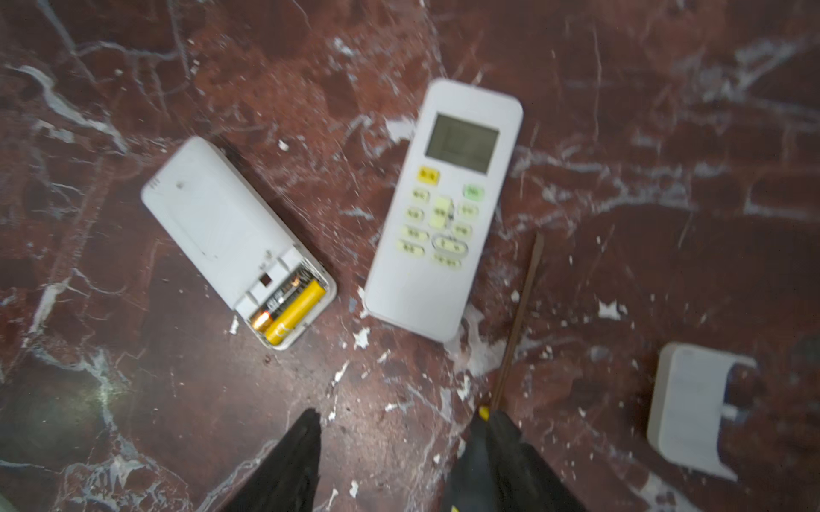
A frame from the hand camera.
Q: Is it untrue that the yellow battery at (311, 295) is not right of the white remote control?
A: No.
Q: Counting items across the picture from one side, which side, left or right, should you count from for the yellow battery at (311, 295) to be counted before the white remote control?
A: Left.
Q: Suppose the wrist-camera picture is spun 180 degrees. Of the white remote control or the yellow battery at (311, 295), which ends up closer to the image's bottom?
A: The white remote control.
